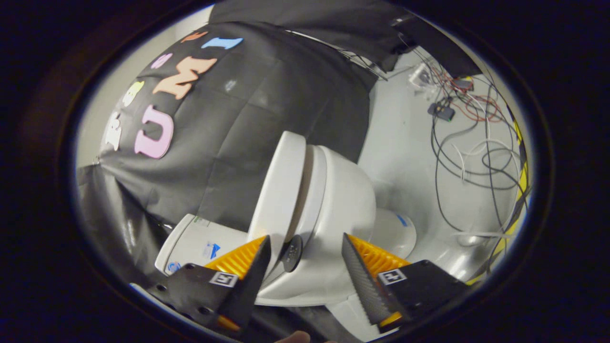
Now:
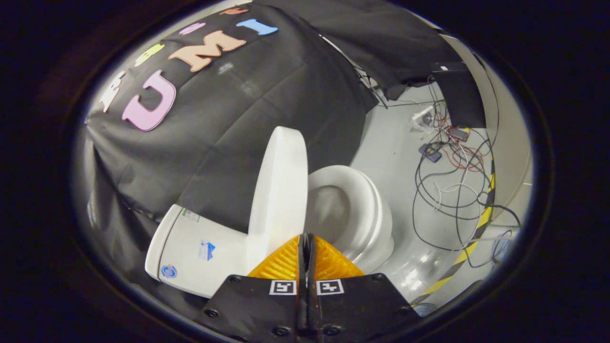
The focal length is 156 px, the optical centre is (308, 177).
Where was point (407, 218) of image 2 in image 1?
[431, 199]
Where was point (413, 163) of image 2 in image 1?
[425, 128]
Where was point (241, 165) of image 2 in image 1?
[246, 169]
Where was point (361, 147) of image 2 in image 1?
[372, 127]
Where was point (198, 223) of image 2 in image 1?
[208, 227]
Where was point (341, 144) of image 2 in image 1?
[346, 129]
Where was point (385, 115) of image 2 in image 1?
[387, 87]
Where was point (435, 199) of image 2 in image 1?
[461, 168]
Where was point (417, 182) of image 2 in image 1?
[435, 149]
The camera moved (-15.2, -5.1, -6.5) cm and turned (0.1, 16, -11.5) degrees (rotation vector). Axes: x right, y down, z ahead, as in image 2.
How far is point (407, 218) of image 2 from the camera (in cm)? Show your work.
In image 1: (431, 199)
Lens distortion: too large to triangulate
Depth by eye ≈ 47.7 cm
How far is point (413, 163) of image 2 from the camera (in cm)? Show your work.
In image 1: (425, 128)
Lens distortion: too large to triangulate
Depth by eye ≈ 60.5 cm
